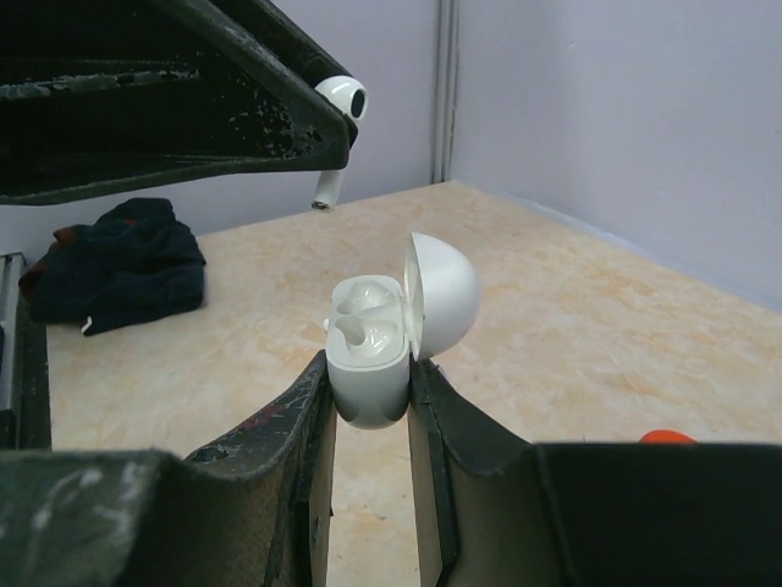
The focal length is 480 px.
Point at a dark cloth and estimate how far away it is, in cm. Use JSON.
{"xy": [126, 269], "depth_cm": 54.2}
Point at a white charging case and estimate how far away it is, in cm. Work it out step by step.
Position in the image: (381, 323)
Endpoints: (333, 396), (450, 246)
Apparent span = √((450 - 333)² + (396 - 246)²) = 190 px
Actual span ≈ 4.8 cm
Depth = focal length · actual span / apparent span = 480 · 4.8 / 190 = 12.1 cm
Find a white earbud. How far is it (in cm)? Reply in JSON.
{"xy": [346, 92], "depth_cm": 11.3}
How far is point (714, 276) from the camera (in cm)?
59.7
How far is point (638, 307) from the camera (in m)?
0.548
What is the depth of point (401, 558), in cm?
29.9
